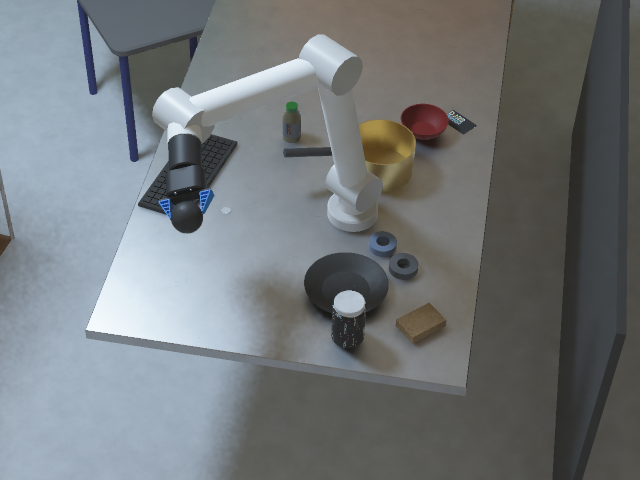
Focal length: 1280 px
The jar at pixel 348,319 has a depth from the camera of 2.77m.
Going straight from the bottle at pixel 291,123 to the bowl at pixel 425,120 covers 0.37m.
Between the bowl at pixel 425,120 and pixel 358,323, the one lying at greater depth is the bowl at pixel 425,120.
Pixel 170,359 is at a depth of 3.64m.
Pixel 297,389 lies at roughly 3.58m from the camera.
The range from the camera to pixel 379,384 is 3.60m.
